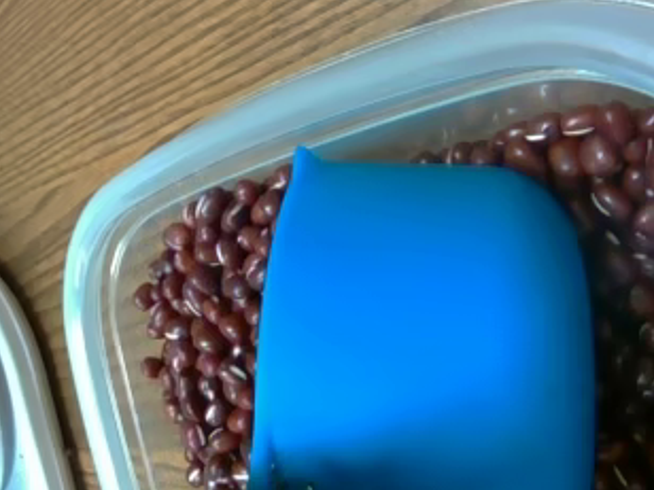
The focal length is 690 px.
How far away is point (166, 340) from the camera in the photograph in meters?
0.175

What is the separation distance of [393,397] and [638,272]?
1.99 inches

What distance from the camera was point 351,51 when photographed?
0.192 metres

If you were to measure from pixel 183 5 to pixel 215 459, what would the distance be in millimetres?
147

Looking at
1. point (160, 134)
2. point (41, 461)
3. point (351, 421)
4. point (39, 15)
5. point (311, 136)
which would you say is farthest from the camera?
point (41, 461)

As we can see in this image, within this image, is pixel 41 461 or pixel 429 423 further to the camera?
pixel 41 461

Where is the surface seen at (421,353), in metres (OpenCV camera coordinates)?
(0.014, 0.016, 0.102)

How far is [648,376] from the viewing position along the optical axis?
4.85 inches

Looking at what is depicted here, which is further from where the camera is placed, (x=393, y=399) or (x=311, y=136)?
(x=311, y=136)

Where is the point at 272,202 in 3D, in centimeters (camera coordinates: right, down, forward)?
(-1.2, -0.9, 14.5)

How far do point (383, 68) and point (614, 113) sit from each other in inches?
1.55

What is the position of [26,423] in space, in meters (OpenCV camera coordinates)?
(-0.138, 0.082, 0.302)

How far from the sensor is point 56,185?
0.961 ft

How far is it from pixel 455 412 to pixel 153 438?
0.334 feet

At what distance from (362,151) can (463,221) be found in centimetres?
2.8

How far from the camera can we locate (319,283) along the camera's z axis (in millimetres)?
106

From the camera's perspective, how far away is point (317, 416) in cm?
10.0

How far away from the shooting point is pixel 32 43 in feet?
0.939

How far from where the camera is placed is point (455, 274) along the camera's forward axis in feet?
0.350

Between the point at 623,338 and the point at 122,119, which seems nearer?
the point at 623,338

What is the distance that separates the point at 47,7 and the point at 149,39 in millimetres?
66

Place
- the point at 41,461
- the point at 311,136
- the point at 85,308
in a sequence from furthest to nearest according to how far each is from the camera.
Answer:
the point at 41,461 > the point at 85,308 > the point at 311,136

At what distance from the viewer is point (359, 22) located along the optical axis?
0.189m
